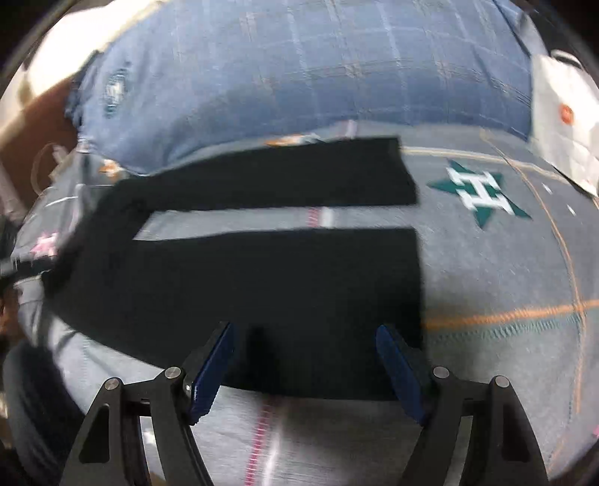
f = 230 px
Query: Estimate how far from the lens the spot at pixel [411, 337] is. Use m. Tell me briefly.
Result: 0.115 metres.
Query: Compared with the spot at pixel [370, 446], is the spot at pixel [254, 257] farther from the camera? Return a boolean.
Result: true
Query: The spot at pixel [308, 266]: less than 0.06 metres from camera? Return a boolean.
Result: false
